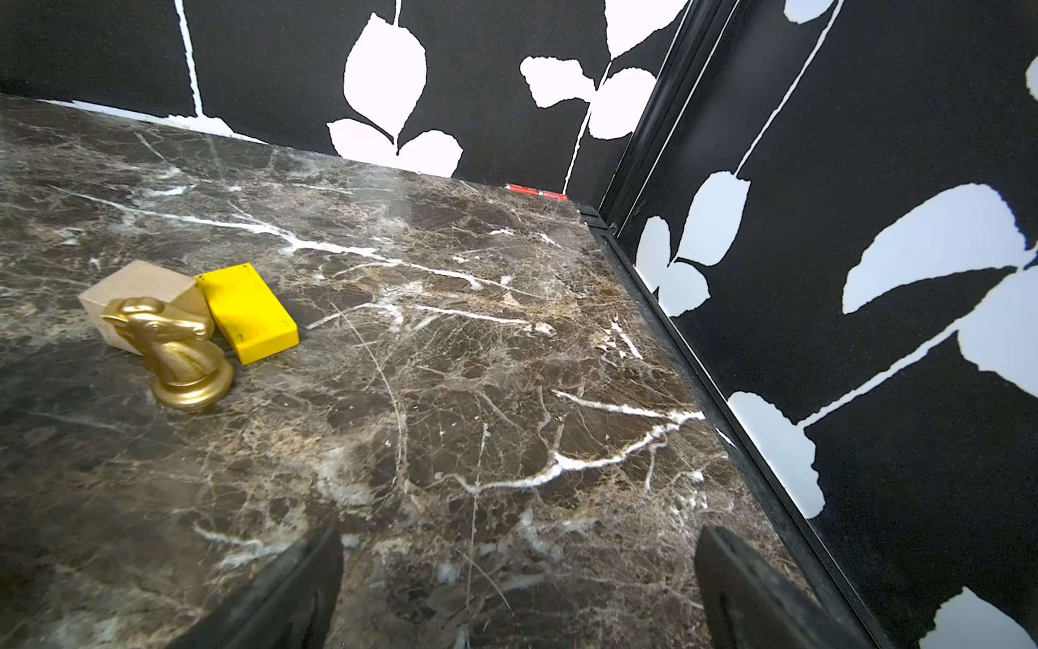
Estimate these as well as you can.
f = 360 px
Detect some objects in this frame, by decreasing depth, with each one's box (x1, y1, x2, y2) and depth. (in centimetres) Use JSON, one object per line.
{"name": "yellow block", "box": [195, 263, 298, 365], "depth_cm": 19.5}
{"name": "beige wooden block", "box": [78, 260, 211, 354], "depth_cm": 17.3}
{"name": "gold chess knight", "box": [102, 297, 233, 410], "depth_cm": 16.0}

